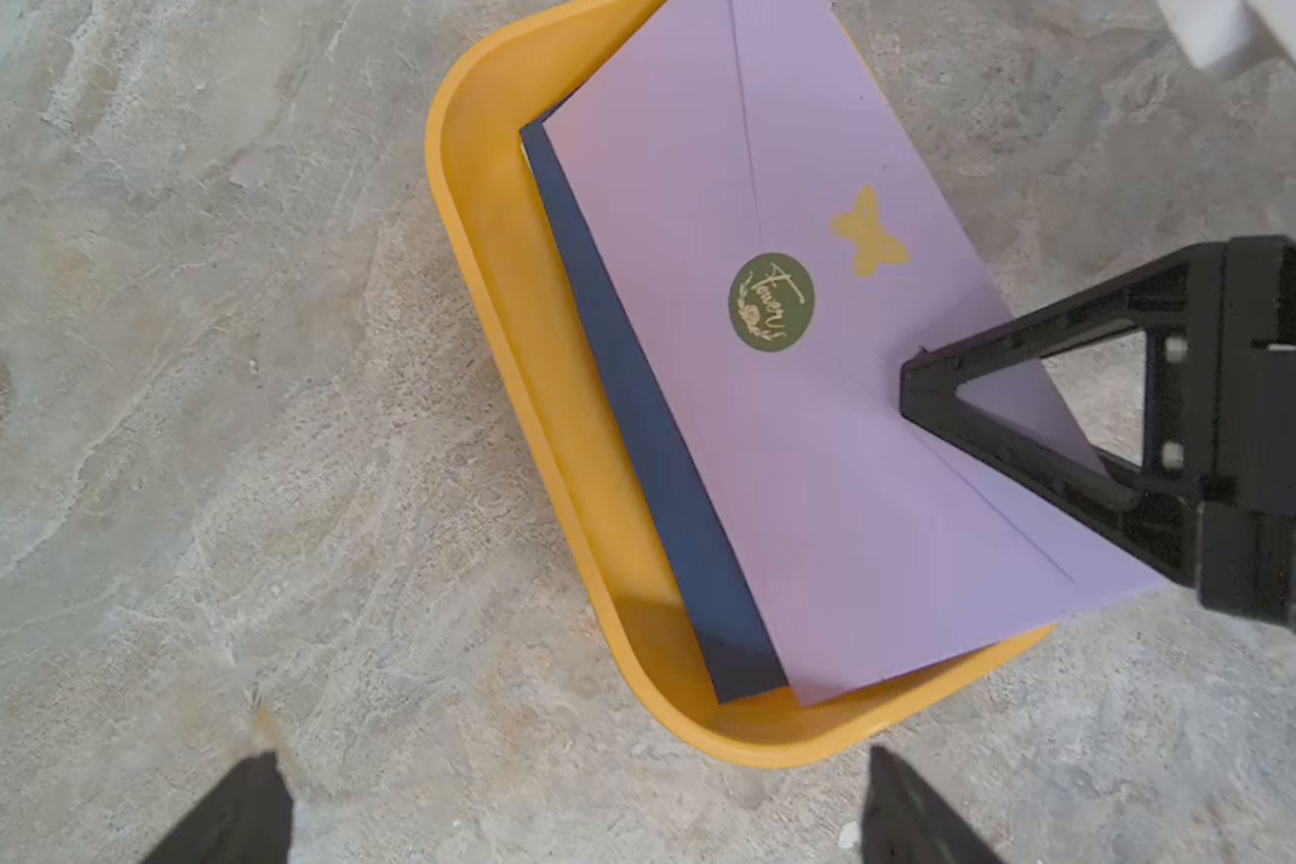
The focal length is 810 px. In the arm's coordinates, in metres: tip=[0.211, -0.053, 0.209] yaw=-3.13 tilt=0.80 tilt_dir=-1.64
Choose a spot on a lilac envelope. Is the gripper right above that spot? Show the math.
Lilac envelope: at (803, 343)
Going straight down, the gripper lands at: (528, 670)
Error right in the image ≈ 0.087 m
Error up in the image ≈ 0.096 m
Image right, in the arm's axes = (cos(yaw), sin(yaw)) = (cos(-3.13), sin(-3.13)) = (-1.000, -0.012)
Image up, in the arm's axes = (-sin(yaw), cos(yaw)) = (0.012, -1.000)
Move = error right * image right + error up * image up = 0.087 * (-1.000, -0.012) + 0.096 * (0.012, -1.000) = (-0.086, -0.097) m
Target = tip + move = (0.211, -0.053) + (-0.086, -0.097) = (0.125, -0.150) m
Distance to move = sqrt((-0.086)^2 + (-0.097)^2) = 0.130 m
Lined up (within 0.02 m)? 0.130 >= 0.02, so no
